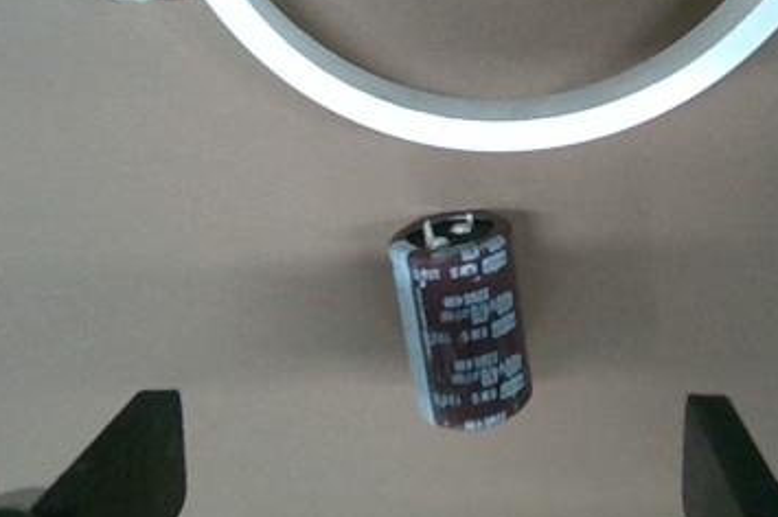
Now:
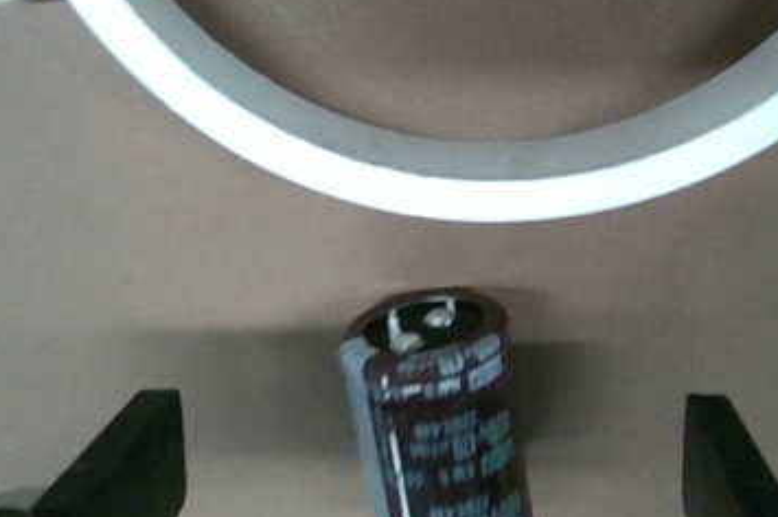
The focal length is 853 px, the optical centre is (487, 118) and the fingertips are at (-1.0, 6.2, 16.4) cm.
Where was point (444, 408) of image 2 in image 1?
[464, 285]
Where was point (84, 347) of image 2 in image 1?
[193, 264]
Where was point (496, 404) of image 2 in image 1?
[502, 286]
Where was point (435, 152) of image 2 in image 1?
[458, 104]
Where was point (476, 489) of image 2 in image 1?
[488, 347]
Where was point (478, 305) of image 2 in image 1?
[490, 220]
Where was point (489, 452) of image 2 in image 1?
[498, 320]
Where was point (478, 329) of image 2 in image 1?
[490, 232]
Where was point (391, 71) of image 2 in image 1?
[425, 47]
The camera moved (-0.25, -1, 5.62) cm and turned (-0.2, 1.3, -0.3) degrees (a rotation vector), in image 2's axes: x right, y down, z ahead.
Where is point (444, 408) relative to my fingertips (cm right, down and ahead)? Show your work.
Match in image 1: (464, 285)
Lens distortion: small
Corrected for the turn = (464, 285) rotated by (0.2, -1.3, 0.3) degrees = (444, 282)
Parallax in y = 282 - 408 = -126 px
Pixels from centre = 282 - 118 = 164 px
Depth = (focal length * move down - pixels from centre * move ahead) / parallax = (853 * (-1) - 164 * 5.62) / (-126) = (-853 - 921.68) / (-126) = -1774.68 / (-126) = 14.1 cm
Right of the camera = (x - centre x) * depth / focal length = (444 - 487) * 14.1 / 853 = -0.7 cm
Down from the camera = (y - centre y) * depth / focal length = (408 - 118) * 14.1 / 853 = 4.8 cm
Offset = (right, down, depth) - fingertips = (-0.7, 4.8, 14.1) - (-1.0, 6.2, 16.4) = (0.3, -1.4, -2.3) cm
Would the fingertips close on that exact spot? maybe
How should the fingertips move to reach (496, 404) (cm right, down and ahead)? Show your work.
Match in image 1: (502, 286)
Lens distortion: small
Corrected for the turn = (502, 286) rotated by (0.2, -1.3, 0.3) degrees = (482, 283)
Parallax in y = 283 - 404 = -121 px
Pixels from centre = 283 - 118 = 165 px
Depth = (focal length * move down - pixels from centre * move ahead) / parallax = (853 * (-1) - 165 * 5.62) / (-121) = (-853 - 927.3) / (-121) = -1780.3 / (-121) = 14.7 cm
Right of the camera = (x - centre x) * depth / focal length = (496 - 487) * 14.7 / 853 = 0.2 cm
Down from the camera = (y - centre y) * depth / focal length = (404 - 118) * 14.7 / 853 = 4.9 cm
Offset = (right, down, depth) - fingertips = (0.2, 4.9, 14.7) - (-1.0, 6.2, 16.4) = (1.2, -1.3, -1.7) cm
Would the fingertips close on that exact spot? maybe
